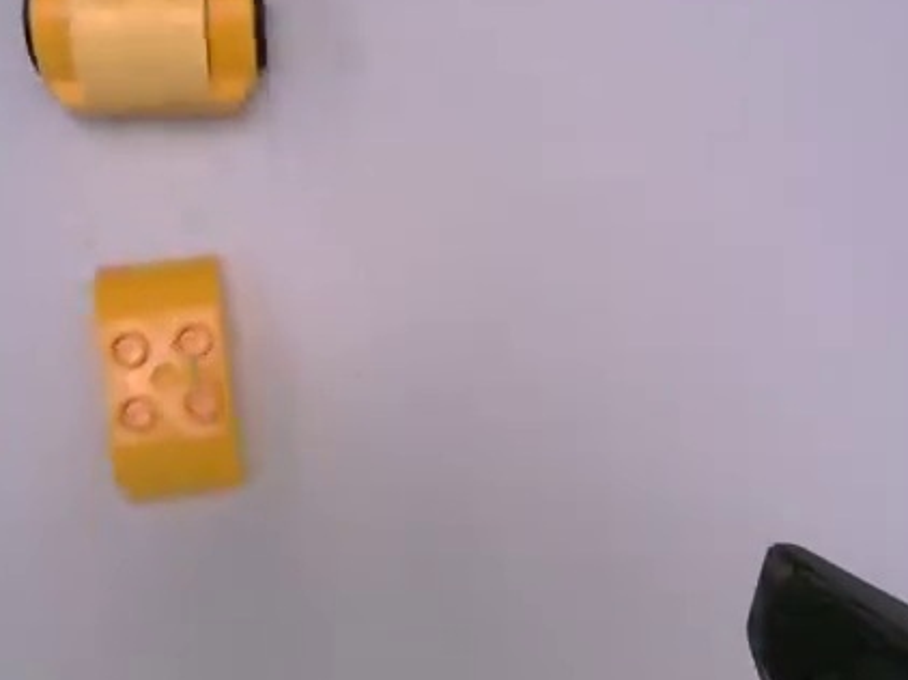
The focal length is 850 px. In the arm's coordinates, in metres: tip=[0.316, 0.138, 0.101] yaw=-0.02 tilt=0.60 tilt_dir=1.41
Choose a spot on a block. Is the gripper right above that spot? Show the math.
Block: at (168, 377)
Going straight down, the gripper lands at: (297, 490)
Offset right in the image ≈ -0.033 m
Offset up in the image ≈ 0.029 m
Image right, in the arm's axes = (cos(yaw), sin(yaw)) = (cos(-0.02), sin(-0.02)) = (1.000, -0.020)
Image up, in the arm's axes = (-sin(yaw), cos(yaw)) = (0.020, 1.000)
Move = offset right × image right + offset up × image up = -0.033 × (1.000, -0.020) + 0.029 × (0.020, 1.000) = (-0.032, 0.030) m
New position = tip + move = (0.316, 0.138) + (-0.032, 0.030) = (0.284, 0.168) m
Length of the move = √((-0.032)² + 0.030²) = 0.044 m
Lined up (within 0.02 m)? 0.044 ≥ 0.02, so no
